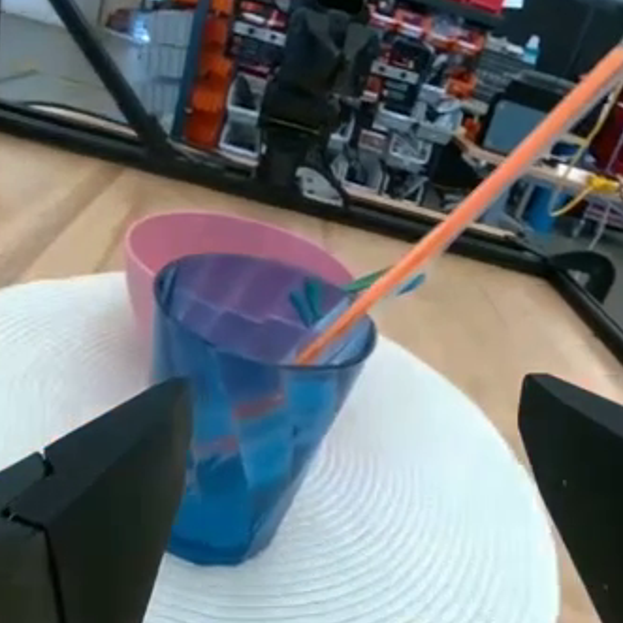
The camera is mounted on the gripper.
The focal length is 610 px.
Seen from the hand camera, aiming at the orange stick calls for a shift up.
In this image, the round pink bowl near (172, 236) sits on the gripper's left.
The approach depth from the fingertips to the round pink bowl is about 0.310 m.
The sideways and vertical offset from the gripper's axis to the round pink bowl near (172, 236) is 0.096 m to the left and 0.053 m down.
